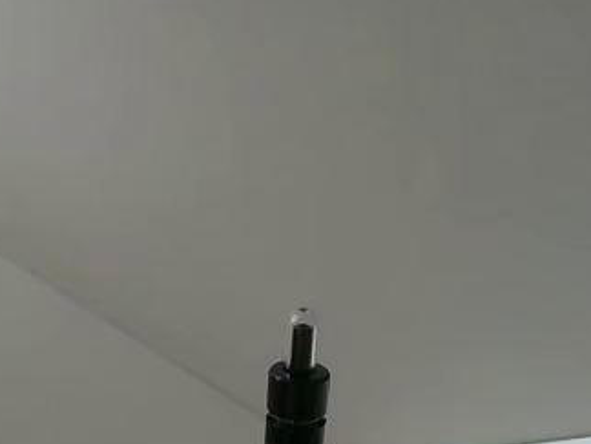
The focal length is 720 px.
### closer to camera: the spot at pixel <159, 401> or the pen at <296, 426>?
(a) the spot at pixel <159, 401> (b) the pen at <296, 426>
b

### Compare the depth of the spot at pixel <456, 397> and the spot at pixel <108, 128>. Which is farther?
(a) the spot at pixel <456, 397> (b) the spot at pixel <108, 128>
a

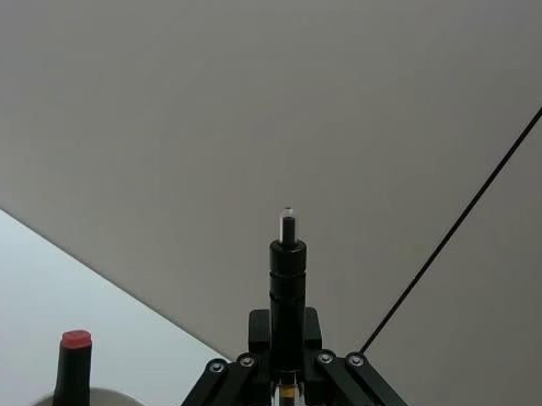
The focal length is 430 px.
### closer to camera: the pen at <287, 291> or the spot at pixel <376, 114>?
(a) the pen at <287, 291> (b) the spot at pixel <376, 114>
a

### Compare the depth of the spot at pixel <211, 317> and the spot at pixel <325, 54>. Which is farther?
(a) the spot at pixel <325, 54> (b) the spot at pixel <211, 317>
b

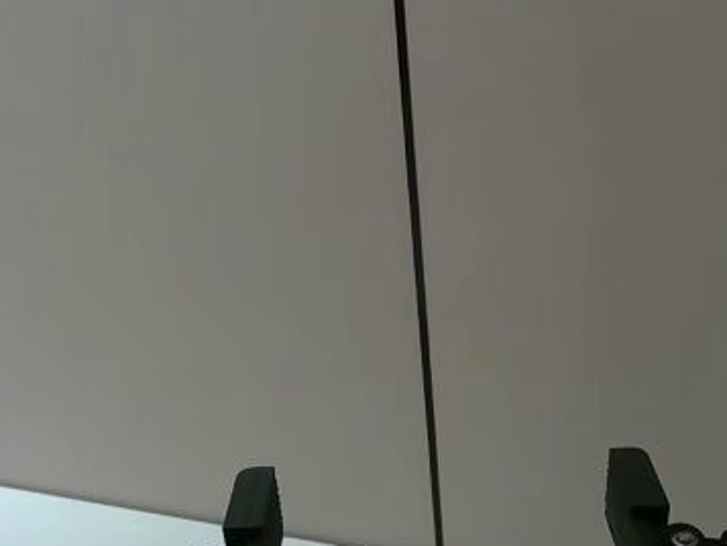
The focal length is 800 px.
### closer to camera: the spot at pixel <19, 249> or the grey wall at <86, 60>?
(a) the spot at pixel <19, 249> (b) the grey wall at <86, 60>
b

